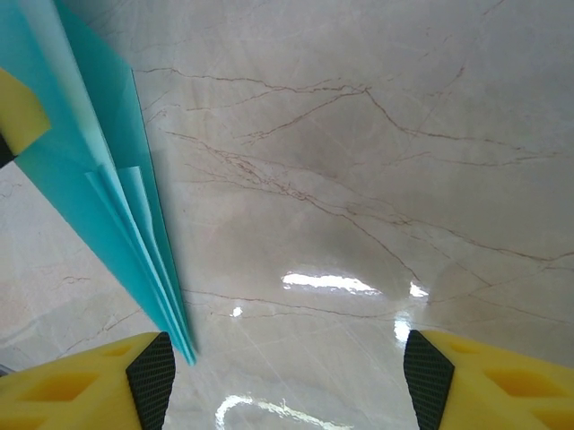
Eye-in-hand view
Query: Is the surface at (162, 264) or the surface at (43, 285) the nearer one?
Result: surface at (162, 264)
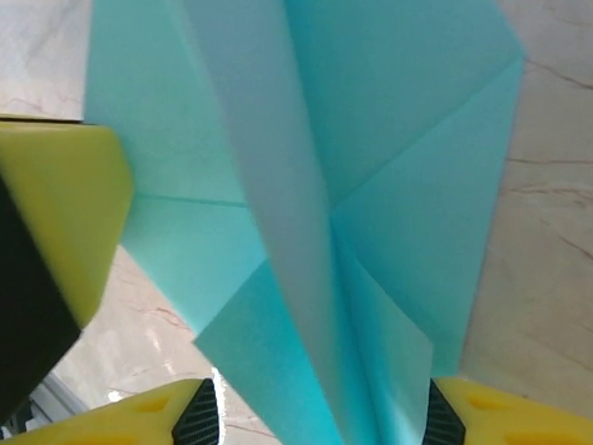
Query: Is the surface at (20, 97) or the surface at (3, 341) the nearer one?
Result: surface at (3, 341)
